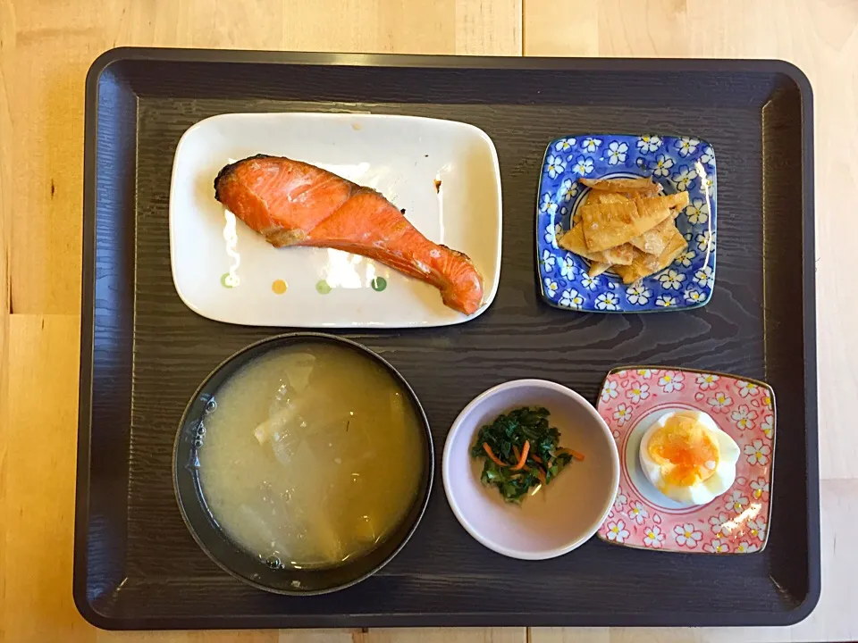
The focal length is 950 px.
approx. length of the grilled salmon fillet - 0.154 m
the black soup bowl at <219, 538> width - 0.130 m
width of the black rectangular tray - 0.403 m
